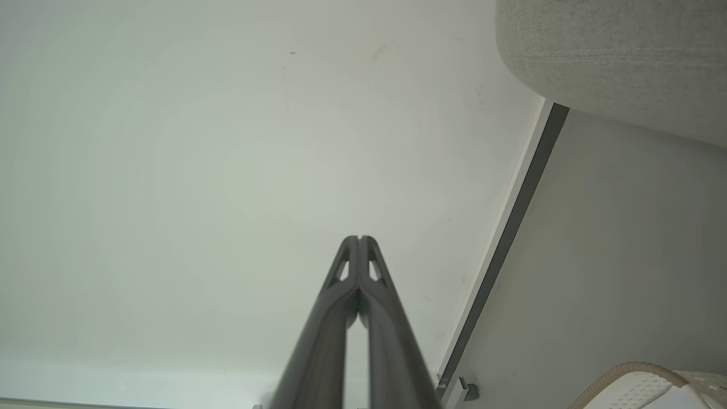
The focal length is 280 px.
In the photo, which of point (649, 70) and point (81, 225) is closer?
point (649, 70)

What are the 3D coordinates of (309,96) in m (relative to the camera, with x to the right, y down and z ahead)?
(-0.099, -0.206, 0.522)

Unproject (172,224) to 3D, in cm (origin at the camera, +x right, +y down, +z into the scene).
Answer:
(-42.7, 4.3, 61.9)

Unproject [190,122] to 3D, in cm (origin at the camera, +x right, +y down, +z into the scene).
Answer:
(-33.0, -16.0, 52.6)

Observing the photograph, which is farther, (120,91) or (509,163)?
(509,163)

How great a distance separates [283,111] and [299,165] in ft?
0.370

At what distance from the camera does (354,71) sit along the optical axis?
1.663ft

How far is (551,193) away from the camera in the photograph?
585 mm

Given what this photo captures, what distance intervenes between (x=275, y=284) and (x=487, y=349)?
61.1 cm

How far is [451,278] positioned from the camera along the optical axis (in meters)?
0.746

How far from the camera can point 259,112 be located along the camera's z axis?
52.9cm

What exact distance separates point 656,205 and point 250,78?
686 millimetres

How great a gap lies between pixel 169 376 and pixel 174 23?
0.995m

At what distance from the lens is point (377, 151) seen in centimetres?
57.9

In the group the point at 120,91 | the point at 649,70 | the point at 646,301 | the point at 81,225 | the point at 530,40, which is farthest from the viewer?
the point at 81,225

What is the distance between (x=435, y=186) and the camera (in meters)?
0.621

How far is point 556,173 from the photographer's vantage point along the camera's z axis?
574 mm

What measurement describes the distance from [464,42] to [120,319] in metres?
1.070

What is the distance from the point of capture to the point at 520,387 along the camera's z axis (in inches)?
24.48

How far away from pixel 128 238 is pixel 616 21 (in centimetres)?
85.5

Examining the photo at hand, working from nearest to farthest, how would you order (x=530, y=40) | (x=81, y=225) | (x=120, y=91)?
(x=530, y=40) → (x=120, y=91) → (x=81, y=225)

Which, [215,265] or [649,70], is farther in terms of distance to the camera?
[215,265]

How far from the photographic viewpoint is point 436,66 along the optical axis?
51.1 cm
